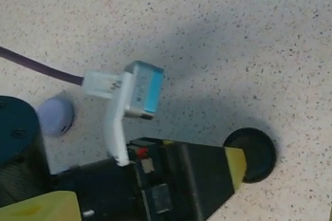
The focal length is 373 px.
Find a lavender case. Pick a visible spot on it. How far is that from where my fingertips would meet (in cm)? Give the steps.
Where the fingertips would meet: at (204, 210), depth ≈ 9.3 cm
Lavender case: at (56, 116), depth ≈ 44.5 cm
Forward = object depth - fingertip depth = 44.5 - 9.3 = 35.2 cm
Right of the fingertips ≈ -17.2 cm
Down from the fingertips ≈ 1.8 cm
Total distance = √(forward² + right² + down²) = √(35.2² + (-17.2)² + 1.8²) = 39.2 cm
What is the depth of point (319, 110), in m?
0.338
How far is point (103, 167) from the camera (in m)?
0.267
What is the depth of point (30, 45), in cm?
54.0
